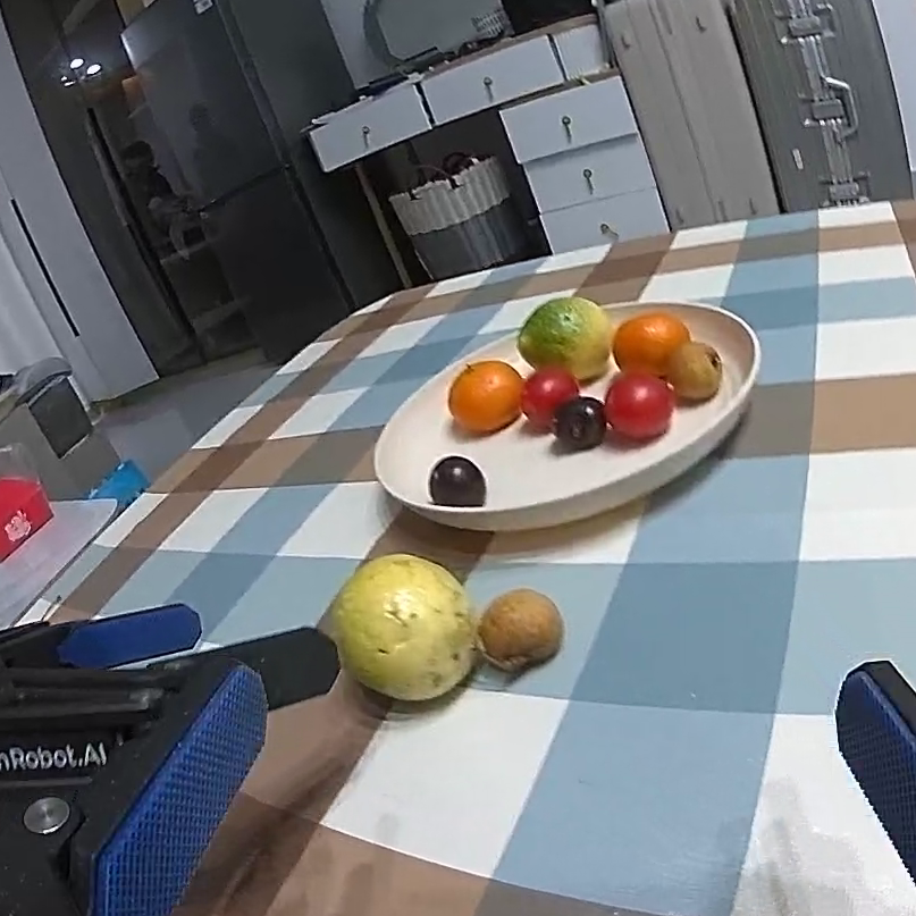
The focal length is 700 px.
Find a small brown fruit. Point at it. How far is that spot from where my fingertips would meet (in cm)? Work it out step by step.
Where the fingertips would meet: at (556, 665), depth ≈ 12.9 cm
Small brown fruit: at (520, 627), depth ≈ 23.0 cm
Forward = object depth - fingertip depth = 23.0 - 12.9 = 10.1 cm
Right of the fingertips ≈ -1.1 cm
Down from the fingertips ≈ 1.5 cm
Distance = sqrt(forward^2 + right^2 + down^2) = sqrt(10.1^2 + (-1.1)^2 + 1.5^2) = 10.3 cm
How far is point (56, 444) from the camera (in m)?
1.620
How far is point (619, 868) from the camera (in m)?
0.166
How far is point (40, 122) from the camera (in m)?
2.264
